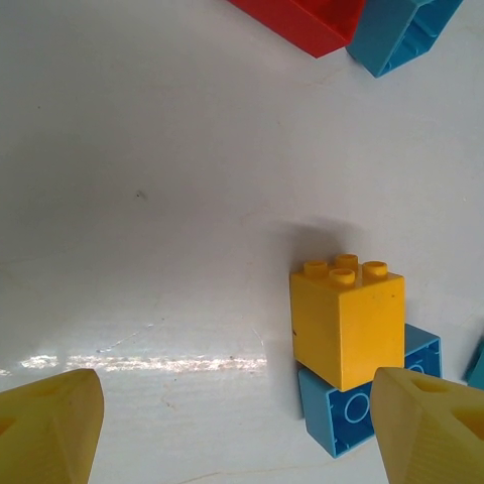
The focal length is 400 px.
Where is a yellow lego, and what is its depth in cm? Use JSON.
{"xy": [348, 305], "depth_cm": 13.9}
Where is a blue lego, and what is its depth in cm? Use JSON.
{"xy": [397, 30], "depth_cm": 13.7}
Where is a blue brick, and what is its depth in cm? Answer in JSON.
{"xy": [337, 415], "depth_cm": 16.1}
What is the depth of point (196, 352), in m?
0.15
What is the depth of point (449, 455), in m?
0.06
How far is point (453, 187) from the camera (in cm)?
19.8
